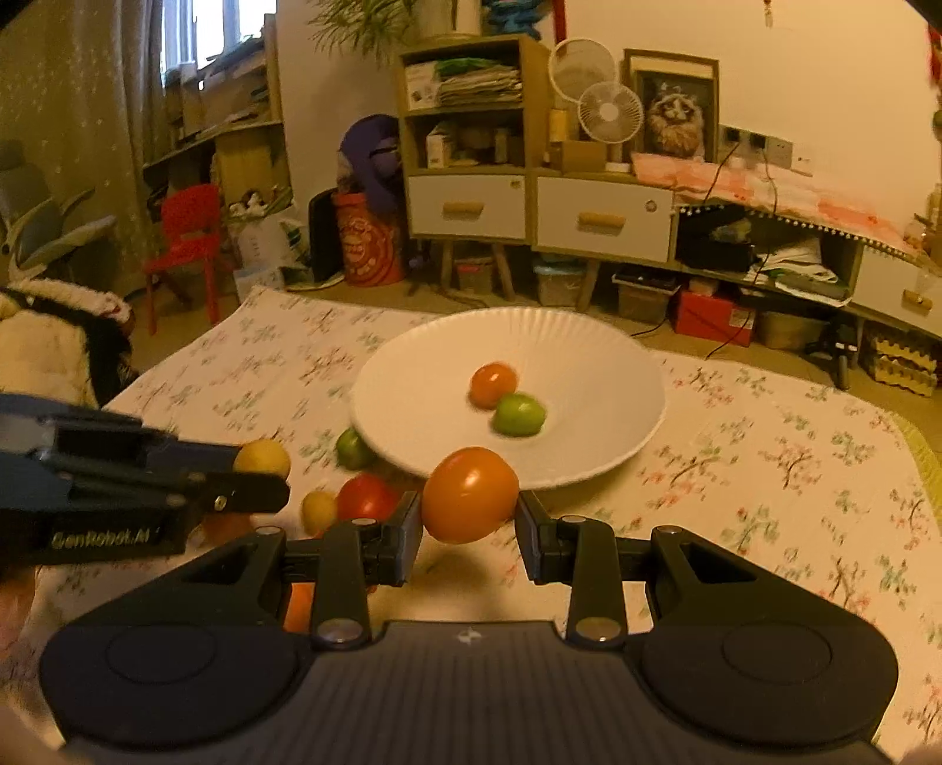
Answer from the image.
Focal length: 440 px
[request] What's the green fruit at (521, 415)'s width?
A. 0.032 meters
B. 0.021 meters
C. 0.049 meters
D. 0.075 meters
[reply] A
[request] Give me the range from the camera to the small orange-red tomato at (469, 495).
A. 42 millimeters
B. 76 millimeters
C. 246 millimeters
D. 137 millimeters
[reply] D
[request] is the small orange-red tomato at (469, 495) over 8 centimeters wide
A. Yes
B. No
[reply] B
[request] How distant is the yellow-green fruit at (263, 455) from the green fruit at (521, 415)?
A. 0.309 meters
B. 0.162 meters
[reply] B
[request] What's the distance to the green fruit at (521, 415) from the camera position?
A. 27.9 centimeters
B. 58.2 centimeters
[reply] A
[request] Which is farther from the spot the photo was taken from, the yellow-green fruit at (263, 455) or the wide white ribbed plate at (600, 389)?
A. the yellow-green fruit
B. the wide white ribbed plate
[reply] B
